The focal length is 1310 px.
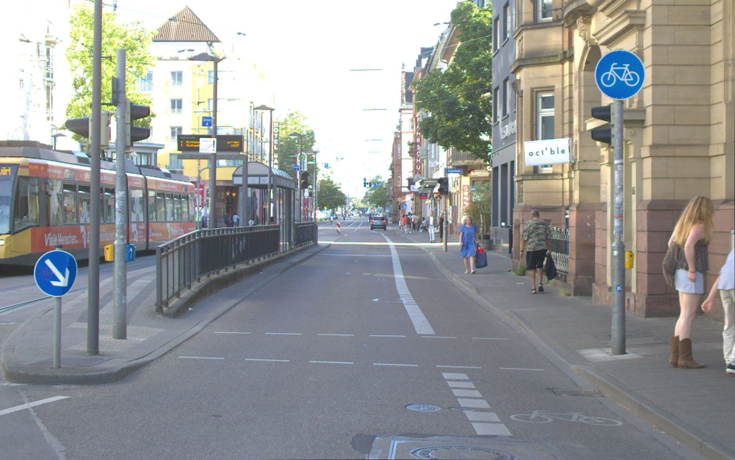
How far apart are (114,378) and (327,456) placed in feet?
12.6

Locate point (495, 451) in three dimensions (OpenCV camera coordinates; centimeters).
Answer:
(85, 146, 853)

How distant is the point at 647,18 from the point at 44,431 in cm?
1425

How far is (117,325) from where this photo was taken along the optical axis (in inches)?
677

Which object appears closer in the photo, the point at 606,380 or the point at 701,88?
the point at 606,380

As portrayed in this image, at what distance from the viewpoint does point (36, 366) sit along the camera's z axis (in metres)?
11.5

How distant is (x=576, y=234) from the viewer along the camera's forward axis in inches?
1277

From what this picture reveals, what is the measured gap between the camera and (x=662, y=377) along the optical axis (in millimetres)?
12907

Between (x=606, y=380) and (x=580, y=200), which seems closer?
(x=606, y=380)

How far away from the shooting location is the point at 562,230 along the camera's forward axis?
33378mm

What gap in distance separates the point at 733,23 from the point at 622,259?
4.82 meters

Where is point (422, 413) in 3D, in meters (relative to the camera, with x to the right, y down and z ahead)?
(0.45, 1.46, 10.29)

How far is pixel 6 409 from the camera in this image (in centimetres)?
913

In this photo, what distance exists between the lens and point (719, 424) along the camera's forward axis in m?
9.72

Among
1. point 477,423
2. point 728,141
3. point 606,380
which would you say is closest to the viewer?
point 477,423

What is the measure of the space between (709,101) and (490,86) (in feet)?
139

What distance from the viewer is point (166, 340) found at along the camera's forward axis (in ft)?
51.5

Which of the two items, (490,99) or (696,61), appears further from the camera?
(490,99)

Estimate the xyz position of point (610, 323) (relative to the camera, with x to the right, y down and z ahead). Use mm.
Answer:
(3837, 1519, 20477)

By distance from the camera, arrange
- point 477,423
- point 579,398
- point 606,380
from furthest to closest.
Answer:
point 606,380, point 579,398, point 477,423

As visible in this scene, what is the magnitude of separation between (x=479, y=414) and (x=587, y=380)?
3666 millimetres

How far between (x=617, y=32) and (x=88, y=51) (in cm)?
5712

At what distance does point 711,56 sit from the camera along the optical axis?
19.9 meters
